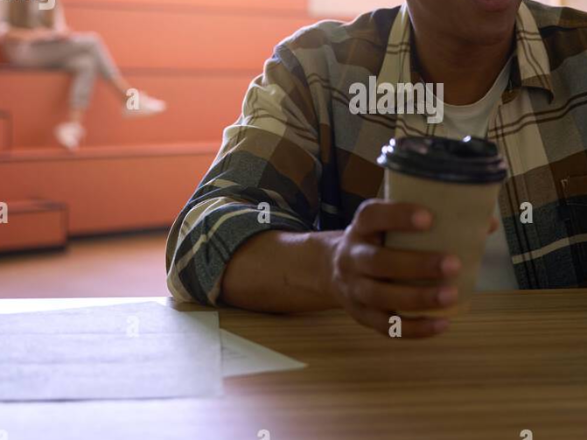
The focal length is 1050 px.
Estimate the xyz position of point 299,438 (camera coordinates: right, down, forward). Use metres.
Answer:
(0.00, 0.14, 0.67)

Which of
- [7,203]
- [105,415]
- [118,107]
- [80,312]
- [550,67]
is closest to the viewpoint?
[105,415]

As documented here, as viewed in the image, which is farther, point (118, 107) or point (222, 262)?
point (118, 107)

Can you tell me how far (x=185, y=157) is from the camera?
546cm

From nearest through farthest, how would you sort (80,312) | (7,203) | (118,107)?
(80,312) < (7,203) < (118,107)

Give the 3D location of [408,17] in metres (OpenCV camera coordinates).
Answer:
(0.16, -0.28, 1.42)

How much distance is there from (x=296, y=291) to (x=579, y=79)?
1.85 ft

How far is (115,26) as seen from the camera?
6.11 metres

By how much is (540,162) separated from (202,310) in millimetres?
494

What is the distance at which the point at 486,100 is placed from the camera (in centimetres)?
138

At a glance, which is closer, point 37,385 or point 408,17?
point 37,385

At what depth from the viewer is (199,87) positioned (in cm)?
621

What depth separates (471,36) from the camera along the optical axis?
4.31ft

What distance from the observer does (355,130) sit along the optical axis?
52.7 inches

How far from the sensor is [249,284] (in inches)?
40.4

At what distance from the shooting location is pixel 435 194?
73 cm

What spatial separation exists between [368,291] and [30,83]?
4.79m

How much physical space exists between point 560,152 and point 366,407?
0.68 m

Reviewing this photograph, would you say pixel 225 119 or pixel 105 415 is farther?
pixel 225 119

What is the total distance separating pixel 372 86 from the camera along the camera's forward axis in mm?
1363

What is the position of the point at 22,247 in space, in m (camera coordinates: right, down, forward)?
(-1.17, 0.11, 4.71)

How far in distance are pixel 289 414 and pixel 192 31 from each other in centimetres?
591

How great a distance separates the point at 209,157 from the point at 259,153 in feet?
14.4
